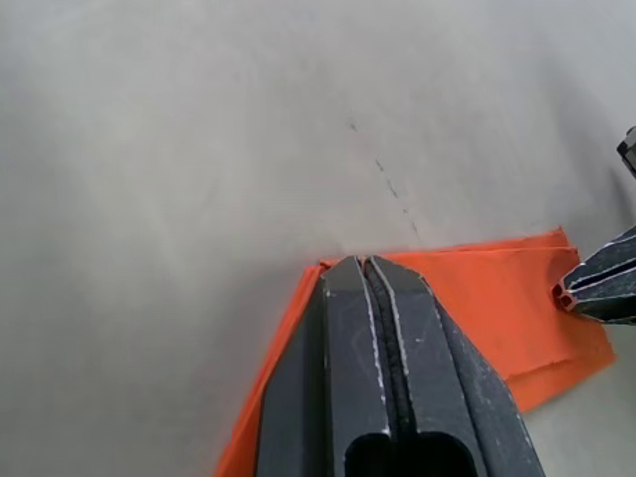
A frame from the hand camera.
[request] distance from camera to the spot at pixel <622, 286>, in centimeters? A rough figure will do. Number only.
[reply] 14
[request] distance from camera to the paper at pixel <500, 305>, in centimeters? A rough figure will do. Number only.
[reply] 13
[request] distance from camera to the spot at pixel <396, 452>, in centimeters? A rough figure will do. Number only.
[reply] 6
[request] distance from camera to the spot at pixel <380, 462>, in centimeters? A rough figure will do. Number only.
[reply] 6
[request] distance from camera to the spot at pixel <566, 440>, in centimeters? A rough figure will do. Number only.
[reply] 13
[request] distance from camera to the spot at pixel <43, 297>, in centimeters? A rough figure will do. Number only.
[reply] 7
